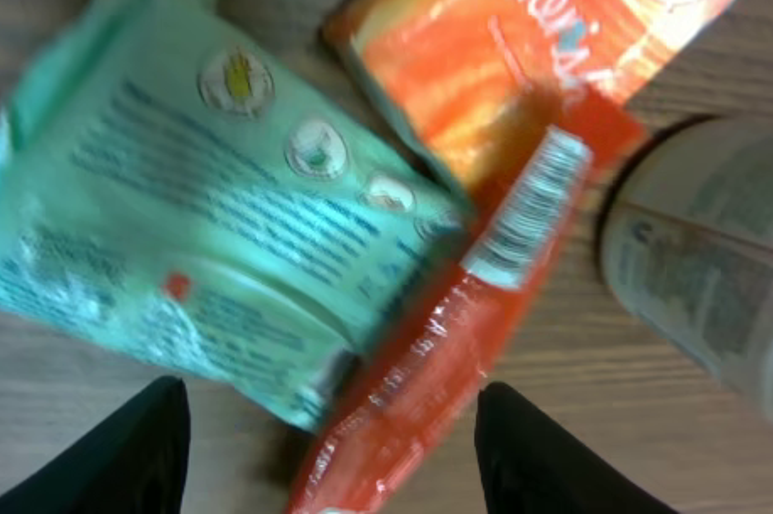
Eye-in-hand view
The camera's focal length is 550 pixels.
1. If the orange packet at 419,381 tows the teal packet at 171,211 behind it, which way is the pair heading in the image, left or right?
right
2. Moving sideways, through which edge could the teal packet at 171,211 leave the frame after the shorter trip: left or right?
left
